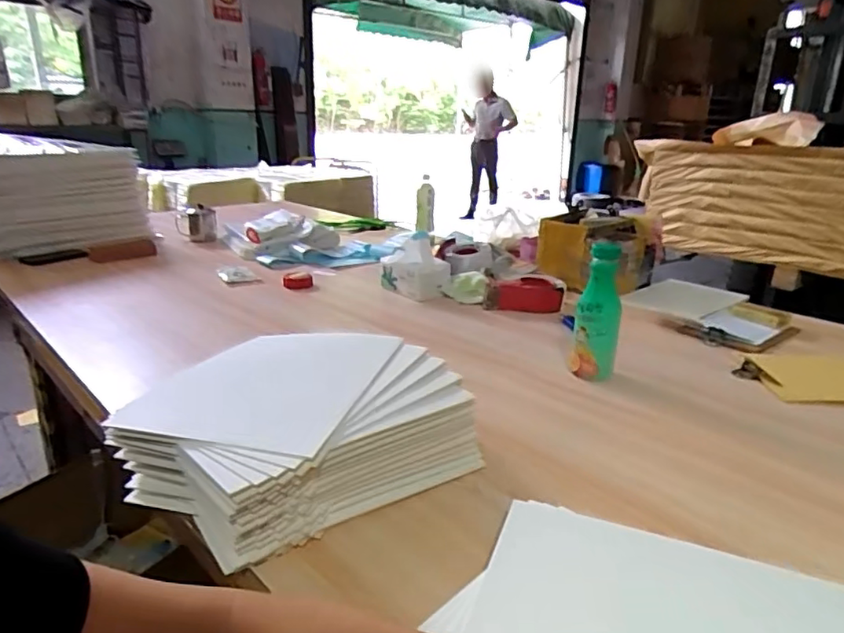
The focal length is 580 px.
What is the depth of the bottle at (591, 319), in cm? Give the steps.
Endpoints: (607, 240), (589, 380)
True size ≈ 21.2 cm
Size in pixels = √((607 - 589)² + (380 - 240)²) = 141 px
Depth = focal length × true size / size in pixels = 580 × 21.2 / 141 = 87.2 cm
